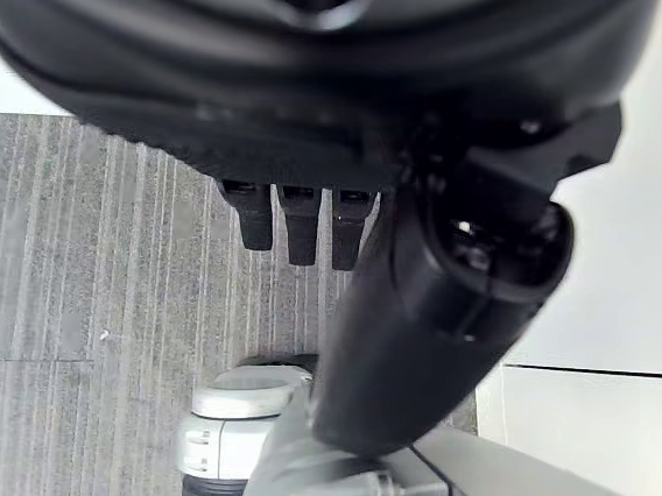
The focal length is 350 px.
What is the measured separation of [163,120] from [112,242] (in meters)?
0.631

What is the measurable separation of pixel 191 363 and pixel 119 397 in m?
0.112

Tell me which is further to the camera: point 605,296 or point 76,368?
point 76,368

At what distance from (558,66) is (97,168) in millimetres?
716

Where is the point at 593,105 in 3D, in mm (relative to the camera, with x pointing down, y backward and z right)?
(-22, -53, 41)

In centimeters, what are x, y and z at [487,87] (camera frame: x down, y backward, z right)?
(-2.2, -4.9, 2.2)

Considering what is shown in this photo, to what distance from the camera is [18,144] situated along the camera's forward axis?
0.625 m

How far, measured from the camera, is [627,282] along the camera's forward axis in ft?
0.978

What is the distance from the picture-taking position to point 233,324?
578 millimetres

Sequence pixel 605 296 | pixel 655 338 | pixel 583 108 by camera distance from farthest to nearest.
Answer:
1. pixel 605 296
2. pixel 655 338
3. pixel 583 108

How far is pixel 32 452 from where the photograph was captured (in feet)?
1.722

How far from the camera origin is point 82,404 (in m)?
0.542

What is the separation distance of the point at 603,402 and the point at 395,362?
0.392m

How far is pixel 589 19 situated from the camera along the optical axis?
0.139 ft

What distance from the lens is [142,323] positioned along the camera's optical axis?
1.875 feet

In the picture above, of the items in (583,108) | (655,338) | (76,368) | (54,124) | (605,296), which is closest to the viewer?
(583,108)

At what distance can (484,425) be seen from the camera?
1.991ft

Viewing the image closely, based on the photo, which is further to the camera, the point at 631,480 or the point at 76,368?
the point at 76,368

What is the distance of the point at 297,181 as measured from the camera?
0.076 metres

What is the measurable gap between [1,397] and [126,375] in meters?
0.175

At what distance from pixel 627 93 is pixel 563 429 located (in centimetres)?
35.9

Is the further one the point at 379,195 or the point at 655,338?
the point at 655,338

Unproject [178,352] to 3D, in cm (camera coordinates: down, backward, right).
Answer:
(16.5, -56.5, -23.8)
